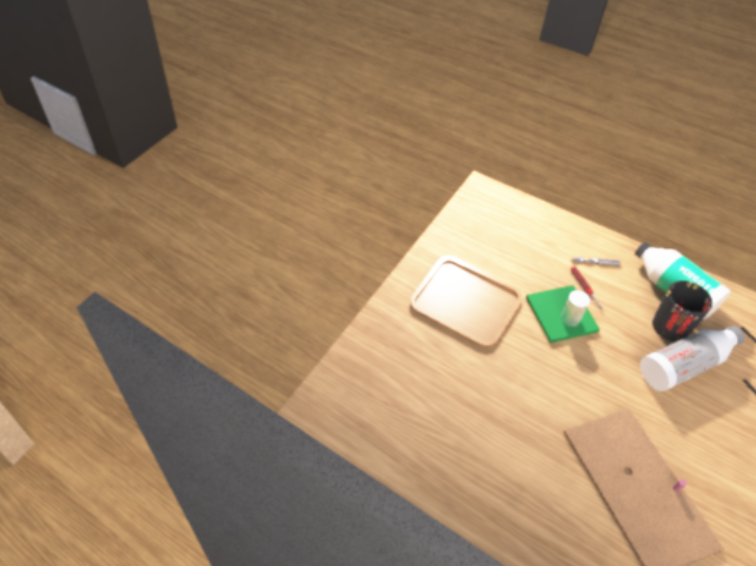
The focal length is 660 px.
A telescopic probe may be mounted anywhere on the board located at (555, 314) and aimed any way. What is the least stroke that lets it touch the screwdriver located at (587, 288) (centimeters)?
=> 1.5
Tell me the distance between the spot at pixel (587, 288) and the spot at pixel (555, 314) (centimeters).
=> 8.7
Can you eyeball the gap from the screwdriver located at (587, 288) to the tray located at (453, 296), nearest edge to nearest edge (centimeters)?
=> 11.2
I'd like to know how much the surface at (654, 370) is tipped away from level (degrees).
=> 89
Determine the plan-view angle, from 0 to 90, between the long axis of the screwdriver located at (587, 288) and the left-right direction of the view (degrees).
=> 70
